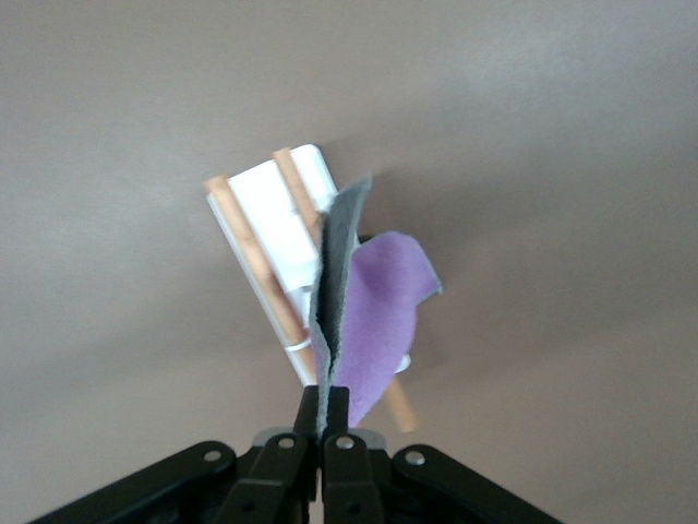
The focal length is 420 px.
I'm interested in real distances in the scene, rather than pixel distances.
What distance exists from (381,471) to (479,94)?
0.345 metres

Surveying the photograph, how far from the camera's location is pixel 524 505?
0.092m

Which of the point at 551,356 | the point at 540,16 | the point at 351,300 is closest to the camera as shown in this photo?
the point at 351,300

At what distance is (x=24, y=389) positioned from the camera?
0.384m

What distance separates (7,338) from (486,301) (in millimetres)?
442

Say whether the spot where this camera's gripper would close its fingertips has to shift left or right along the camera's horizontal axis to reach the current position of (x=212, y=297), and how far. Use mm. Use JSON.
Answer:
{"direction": "left", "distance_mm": 118}

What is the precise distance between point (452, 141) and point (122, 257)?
0.308 meters

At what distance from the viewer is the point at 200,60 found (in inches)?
13.40

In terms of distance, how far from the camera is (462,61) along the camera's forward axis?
1.187 feet

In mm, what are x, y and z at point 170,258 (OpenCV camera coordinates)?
(-161, -8, 373)

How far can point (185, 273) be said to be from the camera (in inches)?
14.88

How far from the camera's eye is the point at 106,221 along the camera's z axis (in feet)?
1.182

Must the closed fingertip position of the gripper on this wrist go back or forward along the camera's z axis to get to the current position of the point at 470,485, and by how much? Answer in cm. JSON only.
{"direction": "back", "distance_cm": 6.5}

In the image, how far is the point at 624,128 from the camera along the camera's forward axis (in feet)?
1.279

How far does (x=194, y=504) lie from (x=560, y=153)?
0.401 meters

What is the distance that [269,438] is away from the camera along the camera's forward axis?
0.122 metres

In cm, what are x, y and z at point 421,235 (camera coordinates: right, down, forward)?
(6.4, -2.9, 39.3)

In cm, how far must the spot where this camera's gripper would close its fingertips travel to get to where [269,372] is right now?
25.6

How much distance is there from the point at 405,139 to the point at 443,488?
32.0 centimetres

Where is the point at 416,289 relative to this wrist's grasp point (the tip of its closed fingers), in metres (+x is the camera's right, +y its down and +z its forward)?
(0.067, -0.042, 0.211)

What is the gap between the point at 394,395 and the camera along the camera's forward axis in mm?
355

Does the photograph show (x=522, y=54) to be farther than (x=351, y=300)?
Yes

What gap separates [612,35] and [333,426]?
0.421m

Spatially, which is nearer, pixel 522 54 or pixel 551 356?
pixel 522 54

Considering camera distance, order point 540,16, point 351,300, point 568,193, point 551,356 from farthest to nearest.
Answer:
point 551,356 → point 568,193 → point 540,16 → point 351,300

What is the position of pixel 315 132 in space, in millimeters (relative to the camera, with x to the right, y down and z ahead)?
(-31, -115, 362)
